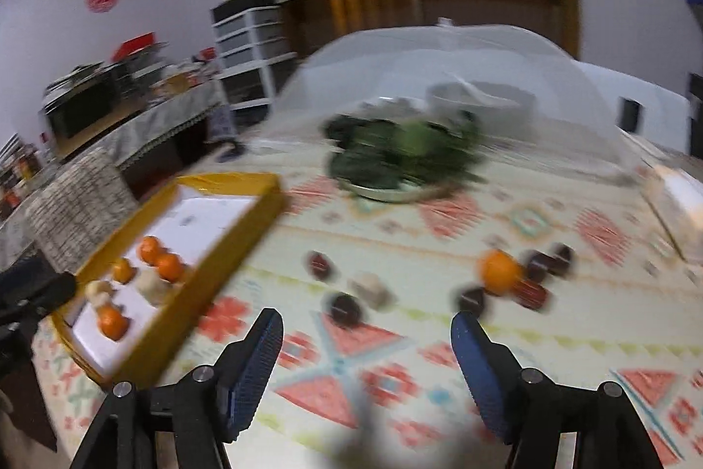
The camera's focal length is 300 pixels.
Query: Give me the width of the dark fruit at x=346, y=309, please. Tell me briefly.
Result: It measures about 1.0 in.
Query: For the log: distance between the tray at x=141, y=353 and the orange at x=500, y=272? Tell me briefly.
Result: I'd say 11.6 in.
